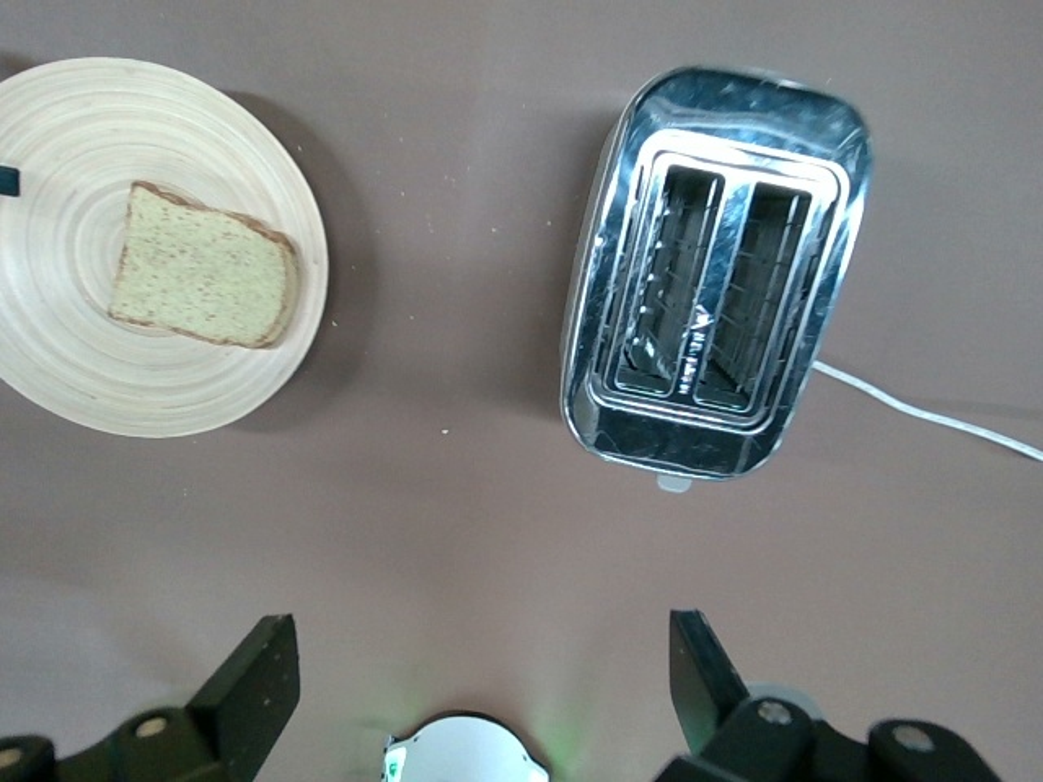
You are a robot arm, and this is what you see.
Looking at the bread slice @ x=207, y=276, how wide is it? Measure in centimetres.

15.2cm

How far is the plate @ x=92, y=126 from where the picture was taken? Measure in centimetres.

52.4cm

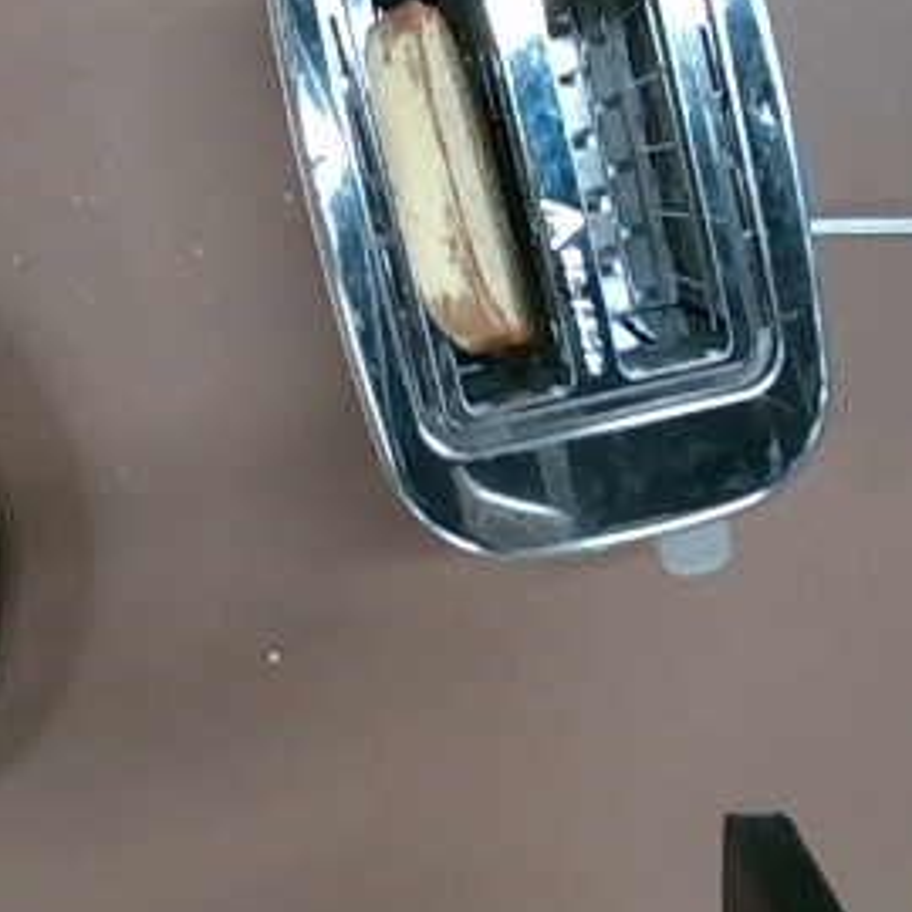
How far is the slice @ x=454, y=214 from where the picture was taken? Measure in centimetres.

38.4cm

